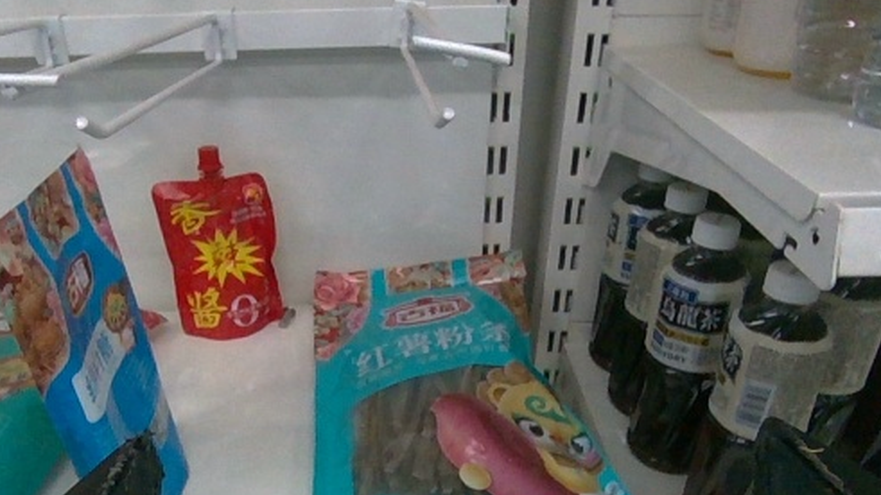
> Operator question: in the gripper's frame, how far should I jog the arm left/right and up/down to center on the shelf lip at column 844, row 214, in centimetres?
Aligning the claw with the shelf lip at column 844, row 214 in the end effector's frame takes 18.3 cm to the right and 4.9 cm down.
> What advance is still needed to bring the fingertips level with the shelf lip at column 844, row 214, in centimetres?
I'd say 19.9 cm.
